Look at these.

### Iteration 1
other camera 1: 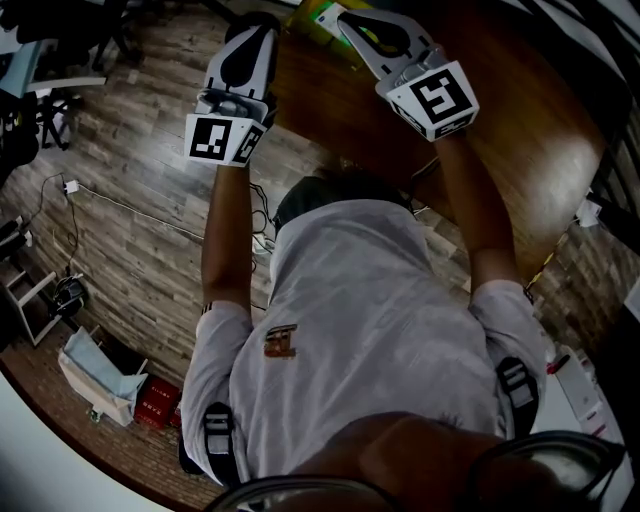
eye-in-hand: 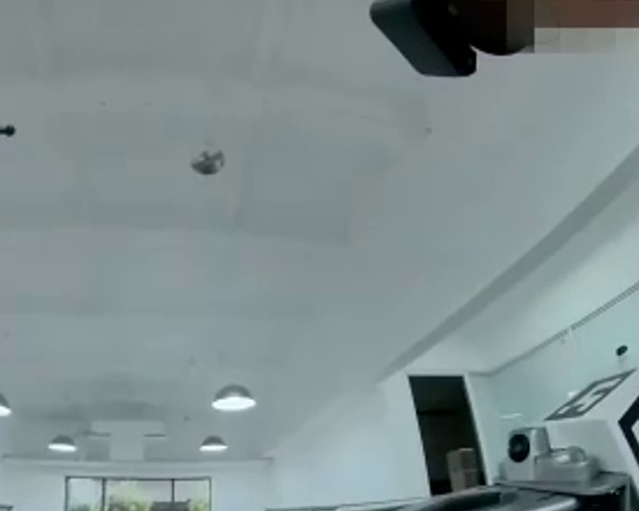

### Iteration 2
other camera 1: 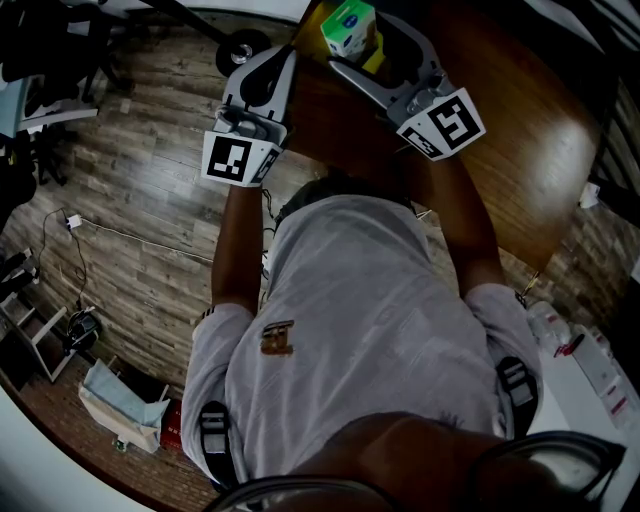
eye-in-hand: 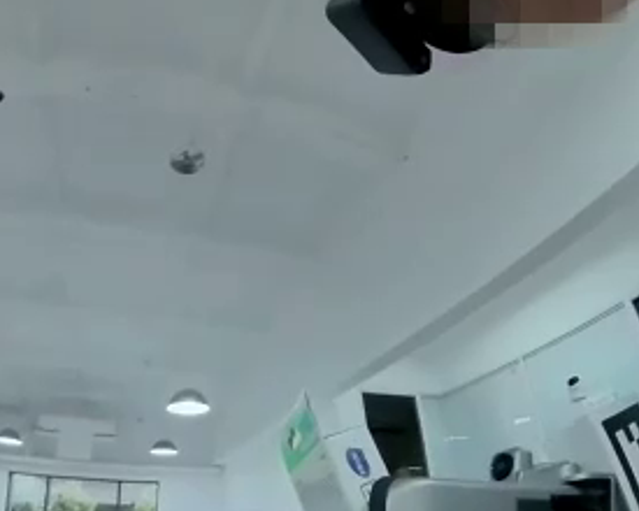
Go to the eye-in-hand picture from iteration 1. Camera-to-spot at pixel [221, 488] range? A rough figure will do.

538 centimeters

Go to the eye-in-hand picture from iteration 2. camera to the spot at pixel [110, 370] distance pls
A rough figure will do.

456 centimeters

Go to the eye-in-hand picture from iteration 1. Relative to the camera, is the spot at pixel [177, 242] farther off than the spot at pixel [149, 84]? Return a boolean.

true

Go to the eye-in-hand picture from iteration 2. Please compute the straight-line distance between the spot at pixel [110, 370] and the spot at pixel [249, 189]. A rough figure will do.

360 centimeters

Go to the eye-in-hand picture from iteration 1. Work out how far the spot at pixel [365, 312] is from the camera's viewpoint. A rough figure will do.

394 centimeters

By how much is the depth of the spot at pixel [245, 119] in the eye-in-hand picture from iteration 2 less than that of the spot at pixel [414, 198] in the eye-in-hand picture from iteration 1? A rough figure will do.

55 centimeters

